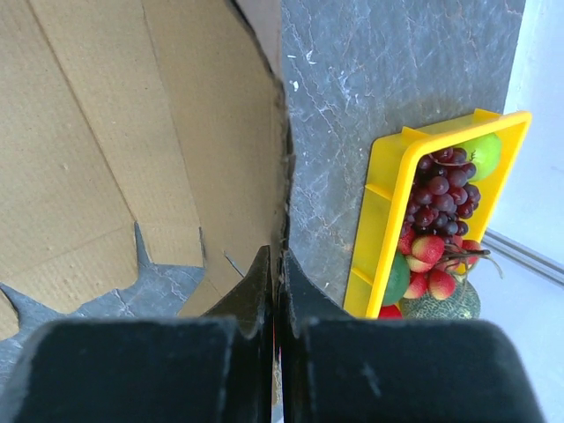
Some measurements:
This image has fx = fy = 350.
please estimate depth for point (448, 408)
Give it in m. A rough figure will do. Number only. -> 0.03
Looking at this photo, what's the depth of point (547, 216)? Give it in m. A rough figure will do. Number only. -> 0.61
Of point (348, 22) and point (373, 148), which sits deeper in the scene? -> point (373, 148)
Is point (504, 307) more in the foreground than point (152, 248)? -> No
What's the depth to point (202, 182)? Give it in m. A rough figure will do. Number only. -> 0.23
